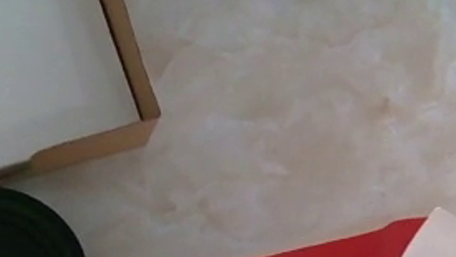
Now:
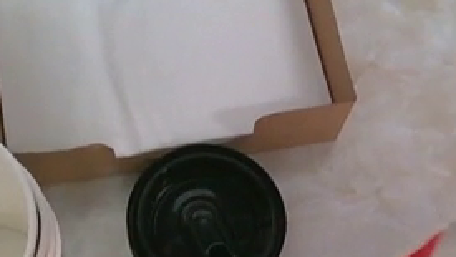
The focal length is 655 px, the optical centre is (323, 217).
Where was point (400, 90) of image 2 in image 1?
[221, 72]
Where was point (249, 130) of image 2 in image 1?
[28, 158]
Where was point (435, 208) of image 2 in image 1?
[270, 215]
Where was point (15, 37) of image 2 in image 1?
out of view
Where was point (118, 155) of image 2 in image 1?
out of view
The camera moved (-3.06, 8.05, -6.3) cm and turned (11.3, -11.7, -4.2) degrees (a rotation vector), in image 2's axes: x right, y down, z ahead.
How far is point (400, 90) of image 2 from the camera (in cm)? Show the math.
Same point in image 1: (221, 72)
Lens distortion: small
Without the rotation = (221, 72) rotated by (-11.3, 11.7, 4.2) degrees = (363, 203)
Parallax in y = 203 − 90 = 113 px
Pixels from centre = 203 − 217 = -14 px
Depth = (focal length × move down − pixels from centre × move ahead) ÷ parallax = (655 × 8.05 − (-14) × (-6.3)) ÷ 113 = (5272.75 − 88.2) ÷ 113 = 5184.55 ÷ 113 = 45.9 cm
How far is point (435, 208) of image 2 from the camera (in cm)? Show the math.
Same point in image 1: (270, 215)
Lens distortion: small
Without the rotation = (270, 215) rotated by (-11.3, 11.7, 4.2) degrees = (400, 347)
Parallax in y = 347 − 208 = 139 px
Pixels from centre = 347 − 217 = 130 px
Depth = (focal length × move down − pixels from centre × move ahead) ÷ parallax = (655 × 8.05 − 130 × (-6.3)) ÷ 139 = (5272.75 − (-819)) ÷ 139 = 6091.75 ÷ 139 = 43.8 cm
